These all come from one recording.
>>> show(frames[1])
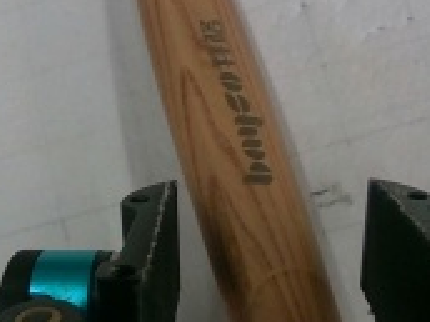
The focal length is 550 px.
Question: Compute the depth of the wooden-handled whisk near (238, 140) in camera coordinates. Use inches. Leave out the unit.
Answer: 4.2

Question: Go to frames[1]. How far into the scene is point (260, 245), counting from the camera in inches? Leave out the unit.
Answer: 3.9

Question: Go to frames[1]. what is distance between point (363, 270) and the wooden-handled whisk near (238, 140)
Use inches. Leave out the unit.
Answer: 1.3

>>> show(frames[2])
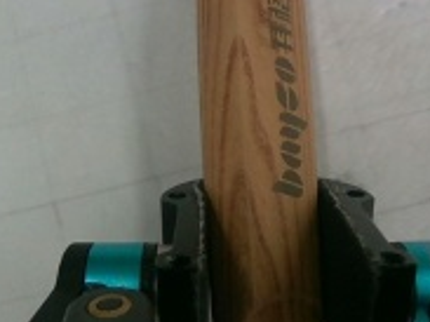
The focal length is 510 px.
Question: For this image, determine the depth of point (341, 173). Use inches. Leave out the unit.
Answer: 4.4

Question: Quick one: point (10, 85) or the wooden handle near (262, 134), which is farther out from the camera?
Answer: point (10, 85)

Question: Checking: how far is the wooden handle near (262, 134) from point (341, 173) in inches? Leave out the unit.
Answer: 1.4

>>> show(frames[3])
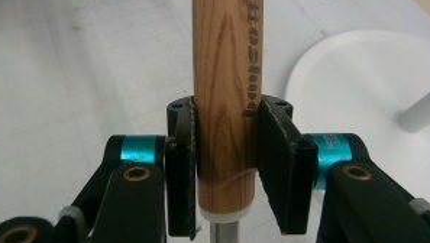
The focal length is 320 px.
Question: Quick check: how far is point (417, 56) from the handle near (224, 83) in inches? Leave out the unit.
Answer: 11.3

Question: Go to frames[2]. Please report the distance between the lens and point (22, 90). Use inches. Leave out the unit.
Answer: 4.6

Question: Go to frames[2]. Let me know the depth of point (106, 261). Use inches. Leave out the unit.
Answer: 2.8

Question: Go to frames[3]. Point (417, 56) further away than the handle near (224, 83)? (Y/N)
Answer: Y

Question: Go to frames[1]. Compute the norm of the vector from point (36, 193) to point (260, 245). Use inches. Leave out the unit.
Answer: 2.4

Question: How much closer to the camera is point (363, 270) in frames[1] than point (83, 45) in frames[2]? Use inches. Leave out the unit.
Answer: 0.8

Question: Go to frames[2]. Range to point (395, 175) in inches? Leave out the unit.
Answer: 4.3

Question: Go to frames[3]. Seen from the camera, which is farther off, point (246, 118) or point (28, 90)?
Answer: point (28, 90)

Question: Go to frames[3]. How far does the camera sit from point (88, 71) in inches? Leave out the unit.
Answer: 10.8

